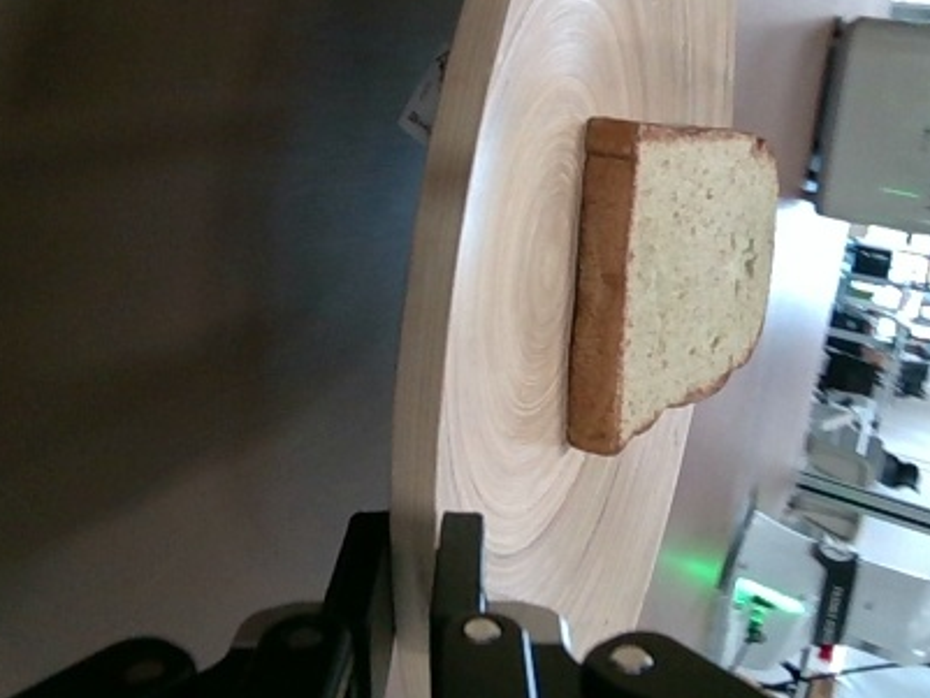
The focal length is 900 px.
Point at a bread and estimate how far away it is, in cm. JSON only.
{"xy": [685, 274], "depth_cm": 30.0}
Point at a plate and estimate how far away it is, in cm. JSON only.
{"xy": [513, 353], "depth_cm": 23.3}
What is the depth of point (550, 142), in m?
0.242
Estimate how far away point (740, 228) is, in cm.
34.3
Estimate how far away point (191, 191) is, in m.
0.209
